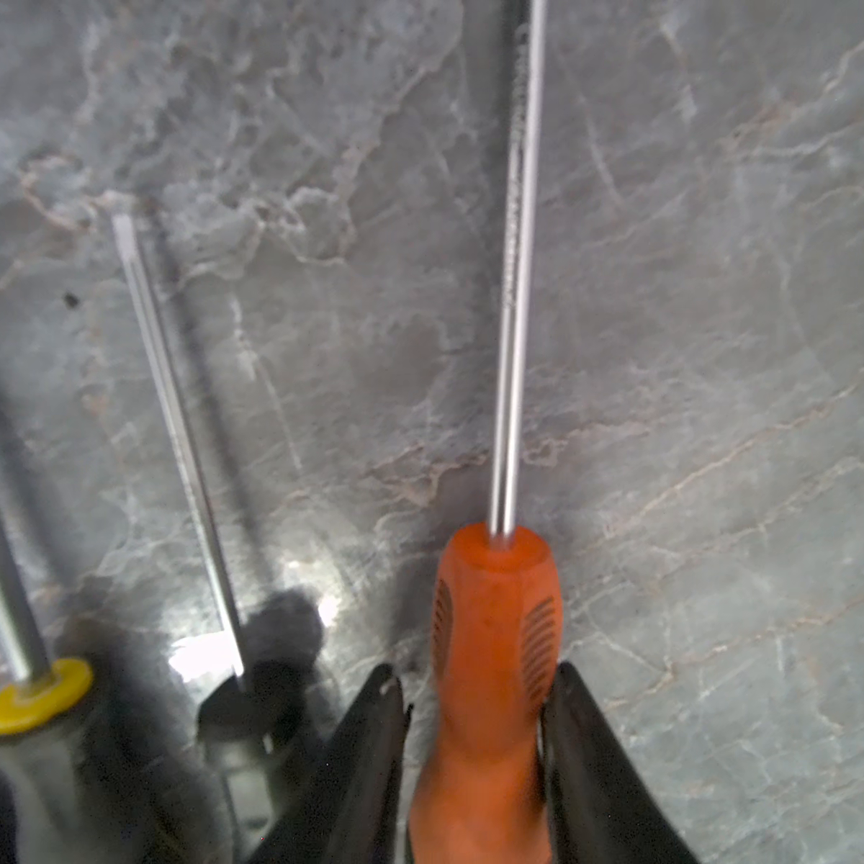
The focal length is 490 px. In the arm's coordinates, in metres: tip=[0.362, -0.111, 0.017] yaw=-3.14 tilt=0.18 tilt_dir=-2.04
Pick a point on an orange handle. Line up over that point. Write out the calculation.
Orange handle: at (493, 599)
Spot straight below the gripper: (469, 699)
Error right in the picture ≈ 0.003 m
Error up in the picture ≈ 0.029 m
Picture right, in the arm's axes = (cos(yaw), sin(yaw)) = (cos(-3.14), sin(-3.14)) = (-1.000, -0.002)
Picture up, in the arm's axes = (-sin(yaw), cos(yaw)) = (0.002, -1.000)
Move = error right × picture right + error up × picture up = 0.003 × (-1.000, -0.002) + 0.029 × (0.002, -1.000) = (-0.003, -0.029) m
Target = tip + move = (0.362, -0.111) + (-0.003, -0.029) = (0.359, -0.140) m
Distance to move = √((-0.003)² + (-0.029)²) = 0.029 m
Lined up before the move (within 0.02 m)? 0.029 ≥ 0.02, so no
